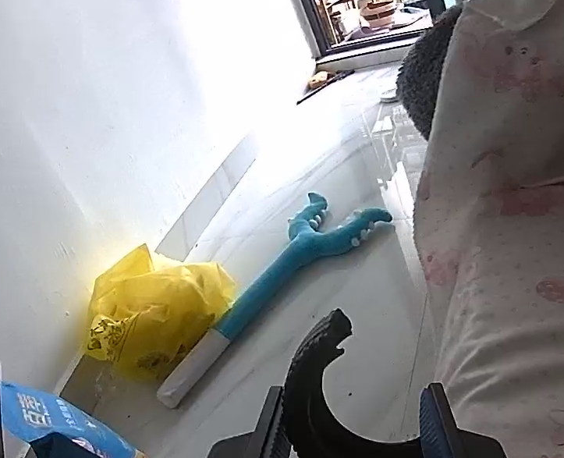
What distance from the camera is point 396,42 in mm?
2099

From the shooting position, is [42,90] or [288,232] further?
[288,232]

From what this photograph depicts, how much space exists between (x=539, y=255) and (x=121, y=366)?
2.809 feet

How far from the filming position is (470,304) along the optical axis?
0.883 feet

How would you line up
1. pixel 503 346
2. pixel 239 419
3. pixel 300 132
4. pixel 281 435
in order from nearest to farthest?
pixel 281 435 → pixel 503 346 → pixel 239 419 → pixel 300 132

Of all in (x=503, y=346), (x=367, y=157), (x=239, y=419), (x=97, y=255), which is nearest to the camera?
(x=503, y=346)

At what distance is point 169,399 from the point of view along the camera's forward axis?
87.4cm

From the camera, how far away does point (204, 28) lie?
1509mm

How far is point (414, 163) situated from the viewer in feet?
4.135

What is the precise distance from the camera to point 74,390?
0.942 metres

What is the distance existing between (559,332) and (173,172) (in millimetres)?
1235

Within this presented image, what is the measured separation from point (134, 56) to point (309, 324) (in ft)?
2.808

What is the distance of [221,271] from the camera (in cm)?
102.4

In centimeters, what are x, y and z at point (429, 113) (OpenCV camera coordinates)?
(11.1, -9.1, 35.0)

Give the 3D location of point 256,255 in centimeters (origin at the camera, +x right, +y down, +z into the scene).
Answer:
(-6.4, 6.5, 119.7)

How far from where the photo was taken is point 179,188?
135.2 centimetres

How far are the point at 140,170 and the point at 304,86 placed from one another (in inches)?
44.27

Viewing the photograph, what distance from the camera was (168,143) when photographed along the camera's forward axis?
4.351ft

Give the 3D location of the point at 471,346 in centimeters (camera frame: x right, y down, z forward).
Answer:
(10.2, 6.3, 24.0)

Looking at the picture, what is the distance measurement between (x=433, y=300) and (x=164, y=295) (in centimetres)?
67.5

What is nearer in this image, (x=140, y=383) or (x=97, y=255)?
(x=140, y=383)

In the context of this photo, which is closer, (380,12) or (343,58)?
(343,58)

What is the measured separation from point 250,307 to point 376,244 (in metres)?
0.306
